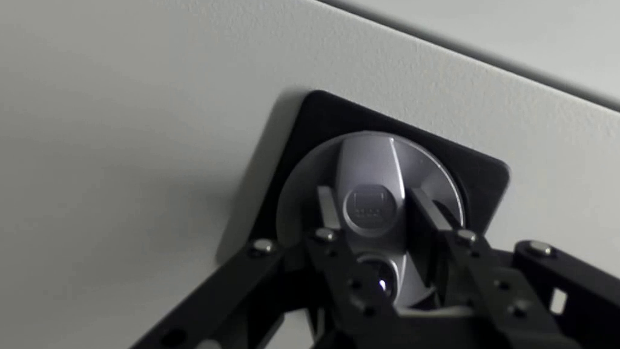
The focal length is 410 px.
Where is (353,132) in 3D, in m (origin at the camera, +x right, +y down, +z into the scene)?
(0.019, -0.018, 0.180)

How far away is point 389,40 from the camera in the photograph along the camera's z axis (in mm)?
181

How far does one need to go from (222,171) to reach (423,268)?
9.8 cm

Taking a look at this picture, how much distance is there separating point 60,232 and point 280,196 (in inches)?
4.39

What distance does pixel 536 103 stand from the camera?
180 millimetres

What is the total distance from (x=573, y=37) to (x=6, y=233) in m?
0.275

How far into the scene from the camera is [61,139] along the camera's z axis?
0.636 ft

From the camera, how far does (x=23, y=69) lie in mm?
191

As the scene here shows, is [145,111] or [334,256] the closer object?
[334,256]

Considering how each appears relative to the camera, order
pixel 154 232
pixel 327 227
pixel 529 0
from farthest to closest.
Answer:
1. pixel 154 232
2. pixel 529 0
3. pixel 327 227

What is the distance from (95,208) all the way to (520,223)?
0.195 m

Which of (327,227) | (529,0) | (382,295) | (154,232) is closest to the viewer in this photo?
(382,295)

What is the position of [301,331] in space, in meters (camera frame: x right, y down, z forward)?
(-0.004, 0.075, 0.200)

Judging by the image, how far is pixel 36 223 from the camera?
19.9cm

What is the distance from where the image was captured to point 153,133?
19.1 cm

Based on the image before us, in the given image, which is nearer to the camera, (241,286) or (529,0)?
(241,286)

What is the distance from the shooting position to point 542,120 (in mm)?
180

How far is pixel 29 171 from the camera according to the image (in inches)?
7.74

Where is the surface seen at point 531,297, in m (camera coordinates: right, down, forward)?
(0.049, 0.027, 0.095)

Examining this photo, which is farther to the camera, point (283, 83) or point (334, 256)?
point (283, 83)

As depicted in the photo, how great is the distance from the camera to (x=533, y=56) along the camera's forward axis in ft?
0.584

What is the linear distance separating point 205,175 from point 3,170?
102 millimetres

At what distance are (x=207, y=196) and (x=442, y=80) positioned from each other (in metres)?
0.117
